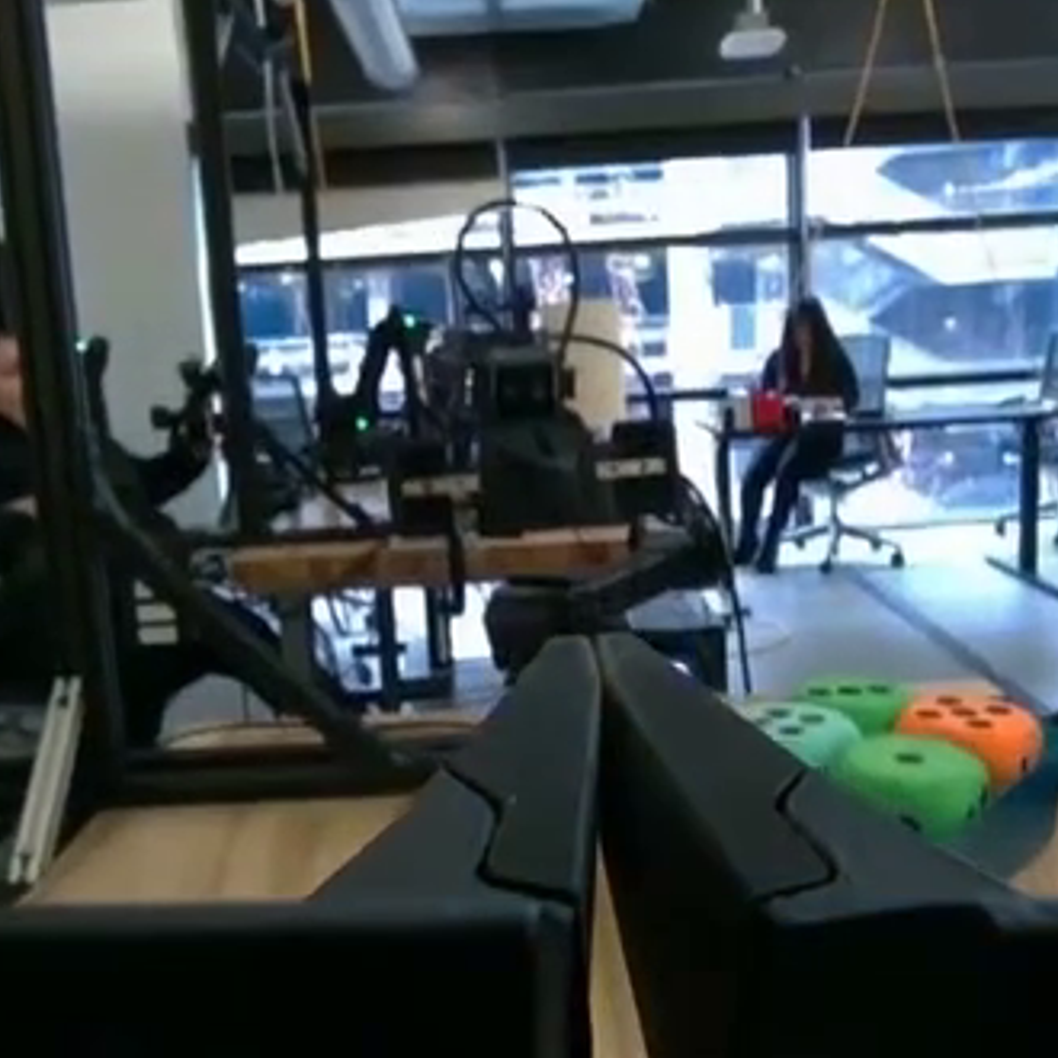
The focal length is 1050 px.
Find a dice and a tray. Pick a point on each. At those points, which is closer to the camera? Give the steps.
Dice: pixel (905, 783), depth ≈ 58.1 cm
Tray: pixel (1049, 793), depth ≈ 65.8 cm
Depths: 58.1 < 65.8
Closer: dice
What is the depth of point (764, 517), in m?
4.457
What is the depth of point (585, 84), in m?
4.704
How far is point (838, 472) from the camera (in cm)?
457.5
